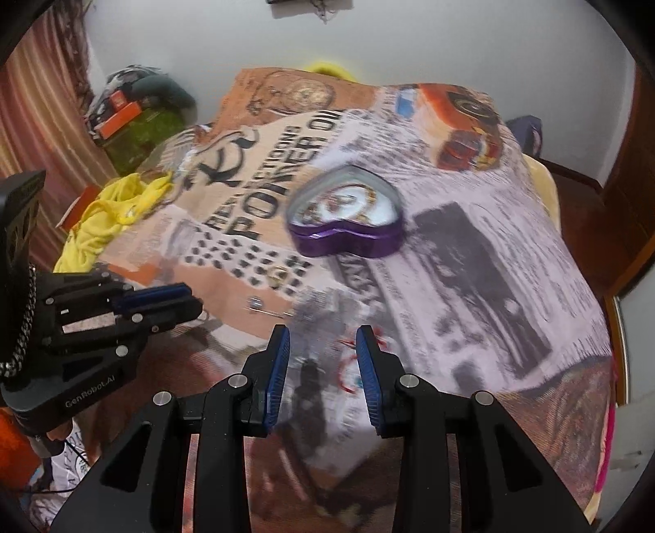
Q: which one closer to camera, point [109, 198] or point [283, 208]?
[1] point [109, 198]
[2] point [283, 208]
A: 2
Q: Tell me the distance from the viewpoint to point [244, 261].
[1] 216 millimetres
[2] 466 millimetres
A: 1
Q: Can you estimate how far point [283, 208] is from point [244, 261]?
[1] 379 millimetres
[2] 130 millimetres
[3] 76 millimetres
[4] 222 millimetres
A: 3
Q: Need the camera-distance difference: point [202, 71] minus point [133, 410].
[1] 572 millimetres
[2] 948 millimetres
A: 2
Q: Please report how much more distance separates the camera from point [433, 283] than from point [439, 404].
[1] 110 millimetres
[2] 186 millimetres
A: 1
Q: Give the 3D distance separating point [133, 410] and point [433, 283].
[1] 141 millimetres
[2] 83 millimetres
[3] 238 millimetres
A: 3
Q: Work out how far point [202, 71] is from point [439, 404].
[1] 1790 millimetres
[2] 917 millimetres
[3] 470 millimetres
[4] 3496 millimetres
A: 1
